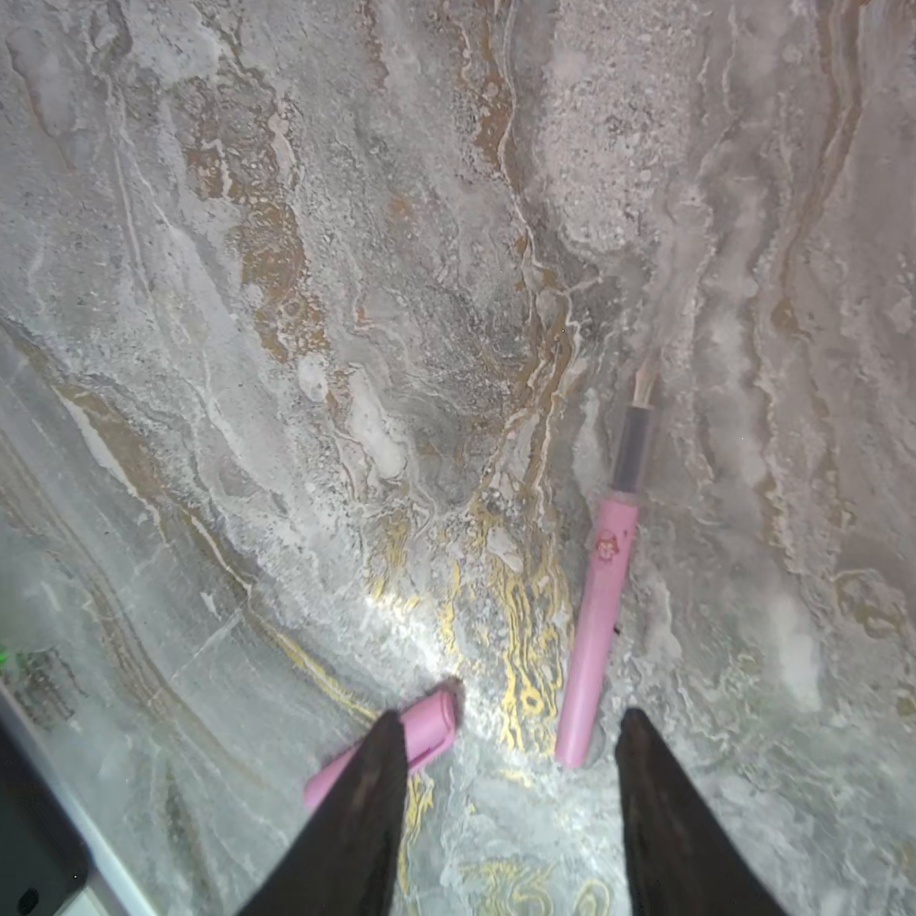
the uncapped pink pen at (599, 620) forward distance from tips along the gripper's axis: 6.1 cm.
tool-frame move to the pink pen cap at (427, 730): Left by 2.6 cm, down by 6.4 cm, forward by 4.9 cm.
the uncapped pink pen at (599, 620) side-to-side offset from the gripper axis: Right by 2.9 cm.
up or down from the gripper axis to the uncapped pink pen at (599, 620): Down.
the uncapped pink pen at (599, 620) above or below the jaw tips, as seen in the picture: Above.
